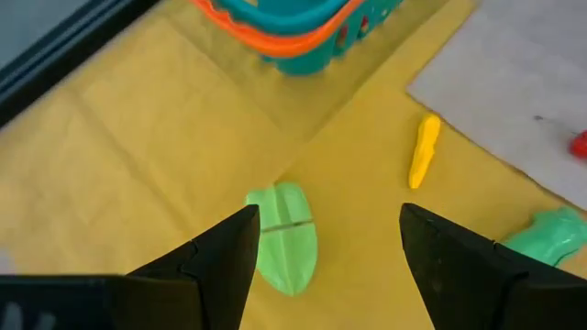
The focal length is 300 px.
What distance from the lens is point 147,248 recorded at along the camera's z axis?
0.767ft

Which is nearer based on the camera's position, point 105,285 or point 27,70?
point 105,285

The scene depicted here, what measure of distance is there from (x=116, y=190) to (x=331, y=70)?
0.215 m

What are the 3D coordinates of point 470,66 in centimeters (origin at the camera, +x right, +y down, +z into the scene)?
(15.8, -9.2, 26.6)

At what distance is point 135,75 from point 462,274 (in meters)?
0.308

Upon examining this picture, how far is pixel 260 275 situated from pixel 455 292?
0.175 m

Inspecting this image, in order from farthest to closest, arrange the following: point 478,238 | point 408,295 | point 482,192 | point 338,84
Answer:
point 338,84 > point 482,192 > point 408,295 > point 478,238

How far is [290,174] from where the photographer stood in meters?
0.245

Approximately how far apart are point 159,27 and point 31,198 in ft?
0.635

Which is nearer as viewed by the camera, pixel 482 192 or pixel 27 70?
pixel 482 192

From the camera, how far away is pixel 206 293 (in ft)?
0.197

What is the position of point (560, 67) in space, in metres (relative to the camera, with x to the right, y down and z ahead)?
(0.237, -0.090, 0.263)

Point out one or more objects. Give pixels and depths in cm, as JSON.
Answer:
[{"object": "light-green vegetable", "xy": [285, 236], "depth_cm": 20.4}]

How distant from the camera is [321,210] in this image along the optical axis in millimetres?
235

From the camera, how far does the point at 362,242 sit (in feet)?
0.742

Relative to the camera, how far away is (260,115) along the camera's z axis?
0.860 ft

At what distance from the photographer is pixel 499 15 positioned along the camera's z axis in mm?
282

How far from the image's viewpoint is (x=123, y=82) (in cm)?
27.9
